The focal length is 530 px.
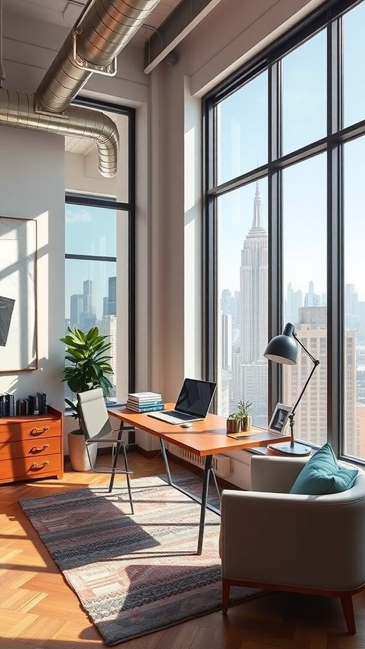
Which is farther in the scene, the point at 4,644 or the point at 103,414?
the point at 103,414

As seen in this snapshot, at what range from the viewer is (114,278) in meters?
6.08

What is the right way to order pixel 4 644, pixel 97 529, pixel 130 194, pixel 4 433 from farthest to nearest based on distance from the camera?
pixel 130 194 → pixel 4 433 → pixel 97 529 → pixel 4 644

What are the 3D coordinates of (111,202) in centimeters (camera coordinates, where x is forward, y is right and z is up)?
(576, -77, 133)

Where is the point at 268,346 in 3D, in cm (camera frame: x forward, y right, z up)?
(341, 56, -14)

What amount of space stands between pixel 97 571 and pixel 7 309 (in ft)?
9.04

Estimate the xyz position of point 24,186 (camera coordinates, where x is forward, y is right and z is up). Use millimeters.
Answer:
(5055, -1518, 1330)

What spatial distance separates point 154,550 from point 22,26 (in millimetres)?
4723

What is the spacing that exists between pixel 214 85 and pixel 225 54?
14.5 inches

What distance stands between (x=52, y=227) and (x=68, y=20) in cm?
195

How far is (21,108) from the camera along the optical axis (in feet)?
15.2

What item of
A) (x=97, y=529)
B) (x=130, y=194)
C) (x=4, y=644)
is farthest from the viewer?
(x=130, y=194)

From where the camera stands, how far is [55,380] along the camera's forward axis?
17.1ft

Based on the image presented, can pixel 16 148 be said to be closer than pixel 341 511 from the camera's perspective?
No

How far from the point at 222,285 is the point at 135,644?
3.29 m

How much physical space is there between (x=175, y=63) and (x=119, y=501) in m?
4.28

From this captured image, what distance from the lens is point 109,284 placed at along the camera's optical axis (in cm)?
606

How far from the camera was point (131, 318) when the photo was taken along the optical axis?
5.87 metres

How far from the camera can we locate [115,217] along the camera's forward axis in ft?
19.7

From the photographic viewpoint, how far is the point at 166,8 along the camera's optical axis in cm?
475

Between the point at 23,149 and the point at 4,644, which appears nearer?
the point at 4,644

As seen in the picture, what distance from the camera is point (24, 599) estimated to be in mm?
2750

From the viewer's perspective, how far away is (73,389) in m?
4.99
